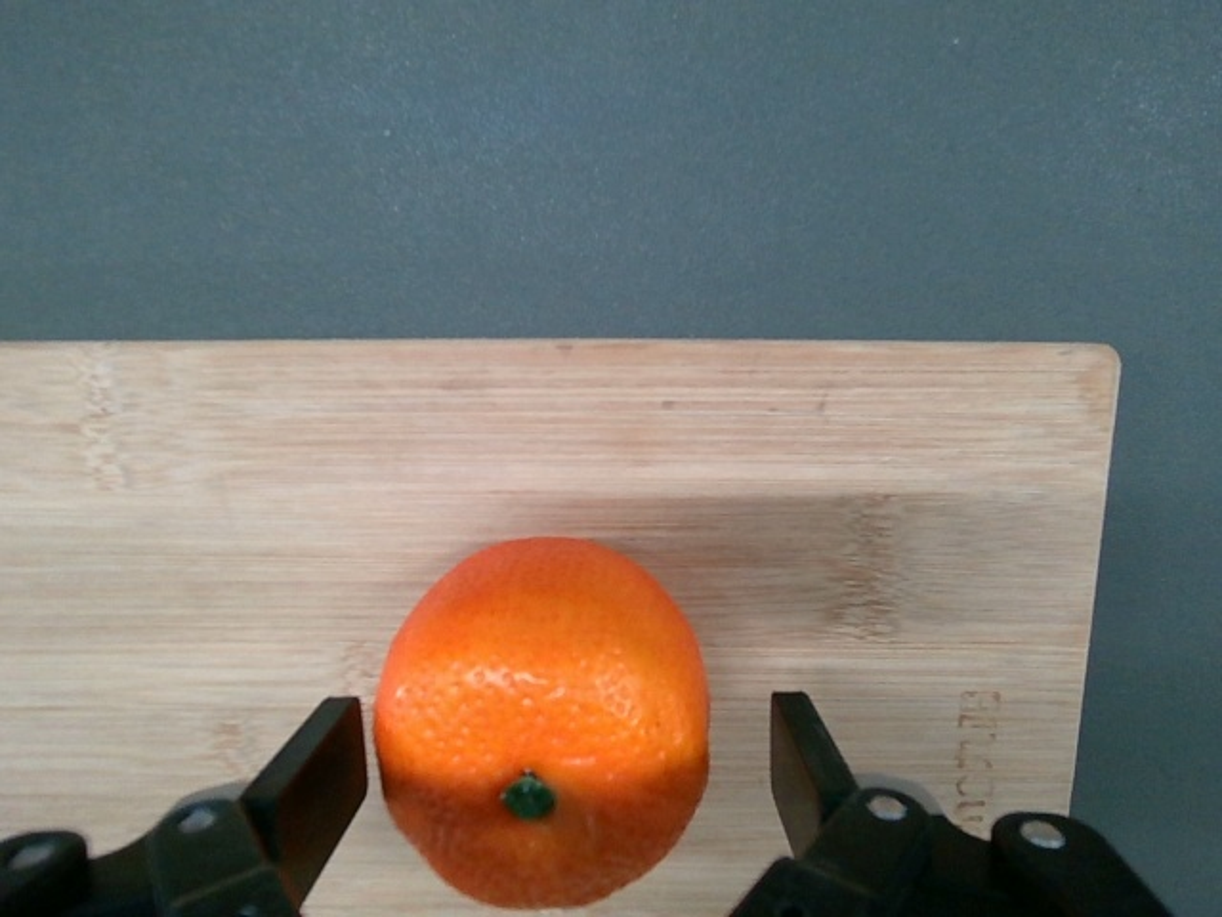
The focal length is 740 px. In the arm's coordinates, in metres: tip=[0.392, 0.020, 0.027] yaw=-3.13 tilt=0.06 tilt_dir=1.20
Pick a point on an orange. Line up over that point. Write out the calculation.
Orange: pixel (543, 717)
Where the gripper would land: (570, 746)
Offset right in the picture ≈ -0.001 m
Offset up in the picture ≈ 0.027 m
Picture right, in the arm's axes = (cos(yaw), sin(yaw)) = (cos(-3.13), sin(-3.13)) = (-1.000, -0.012)
Picture up, in the arm's axes = (-sin(yaw), cos(yaw)) = (0.012, -1.000)
Move = offset right × picture right + offset up × picture up = -0.001 × (-1.000, -0.012) + 0.027 × (0.012, -1.000) = (0.001, -0.027) m
New position = tip + move = (0.392, 0.020) + (0.001, -0.027) = (0.393, -0.007) m
Length of the move = √(0.001² + (-0.027)²) = 0.027 m
Lined up already (within 0.02 m)? 0.027 ≥ 0.02, so no
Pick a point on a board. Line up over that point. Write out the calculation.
Board: pixel (573, 440)
Where the gripper would land: (570, 746)
Offset right in the picture ≈ 0.001 m
Offset up in the picture ≈ 0.066 m
Picture right, in the arm's axes = (cos(yaw), sin(yaw)) = (cos(-3.13), sin(-3.13)) = (-1.000, -0.012)
Picture up, in the arm's axes = (-sin(yaw), cos(yaw)) = (0.012, -1.000)
Move = offset right × picture right + offset up × picture up = 0.001 × (-1.000, -0.012) + 0.066 × (0.012, -1.000) = (0.000, -0.066) m
New position = tip + move = (0.392, 0.020) + (0.000, -0.066) = (0.392, -0.046) m
Length of the move = √(0.000² + (-0.066)²) = 0.066 m
Lined up already (within 0.02 m)? 0.066 ≥ 0.02, so no
